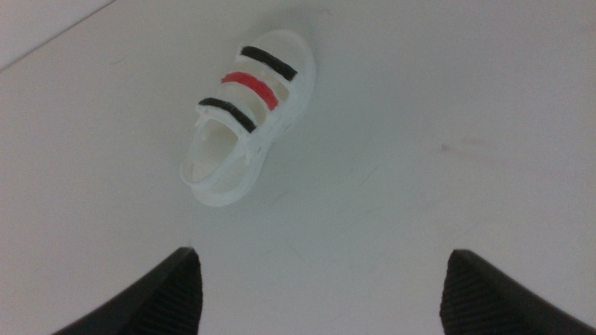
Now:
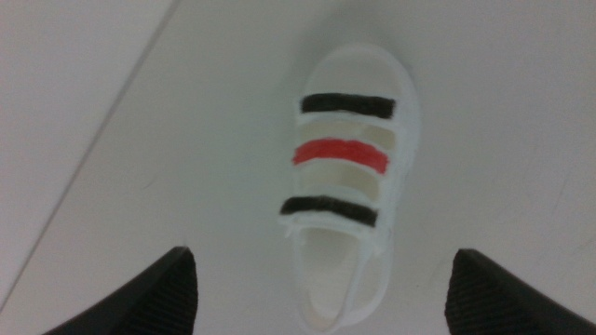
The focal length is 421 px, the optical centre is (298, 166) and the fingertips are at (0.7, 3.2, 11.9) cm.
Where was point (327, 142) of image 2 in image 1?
[247, 76]
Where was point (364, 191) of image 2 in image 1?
[255, 115]
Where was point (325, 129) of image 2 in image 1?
[250, 70]
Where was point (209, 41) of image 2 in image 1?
out of view
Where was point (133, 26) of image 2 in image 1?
out of view
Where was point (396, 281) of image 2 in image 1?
[252, 193]
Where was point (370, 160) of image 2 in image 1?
[267, 98]
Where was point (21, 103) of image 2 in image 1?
out of view
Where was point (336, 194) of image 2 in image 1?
[237, 106]
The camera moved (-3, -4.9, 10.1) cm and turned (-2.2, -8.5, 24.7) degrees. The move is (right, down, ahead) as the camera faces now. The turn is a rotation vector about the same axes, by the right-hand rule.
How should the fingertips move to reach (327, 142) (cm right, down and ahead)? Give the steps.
In image 1: (247, 76)
Lens distortion: small
Without the rotation = (247, 76) rotated by (2.2, 8.5, -24.7) degrees = (272, 77)
Parallax in y = 77 - 142 = -65 px
Pixels from centre = 77 - 166 = -89 px
Depth = (focal length * move down - pixels from centre * move ahead) / parallax = (421 * (-4.9) - (-89) * 10.1) / (-65) = (-2062.9 - (-898.9)) / (-65) = -1164 / (-65) = 17.9 cm
Right of the camera = (x - centre x) * depth / focal length = (327 - 298) * 17.9 / 421 = 1.2 cm
Down from the camera = (y - centre y) * depth / focal length = (142 - 166) * 17.9 / 421 = -1.0 cm
Offset = (right, down, depth) - fingertips = (1.2, -1.0, 17.9) - (0.7, 3.2, 11.9) = (0.5, -4.2, 6.0) cm
Between the fingers? no
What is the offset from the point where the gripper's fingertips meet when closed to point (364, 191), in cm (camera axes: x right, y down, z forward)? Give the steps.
In image 1: (255, 115)
Lens distortion: small
Without the rotation = (255, 115) rotated by (2.2, 8.5, -24.7) degrees = (295, 109)
Parallax in y = 109 - 191 = -82 px
Pixels from centre = 109 - 166 = -57 px
Depth = (focal length * move down - pixels from centre * move ahead) / parallax = (421 * (-4.9) - (-57) * 10.1) / (-82) = (-2062.9 - (-575.7)) / (-82) = -1487.2 / (-82) = 18.1 cm
Right of the camera = (x - centre x) * depth / focal length = (364 - 298) * 18.1 / 421 = 2.8 cm
Down from the camera = (y - centre y) * depth / focal length = (191 - 166) * 18.1 / 421 = 1.1 cm
Offset = (right, down, depth) - fingertips = (2.8, 1.1, 18.1) - (0.7, 3.2, 11.9) = (2.1, -2.1, 6.2) cm
Between the fingers? no
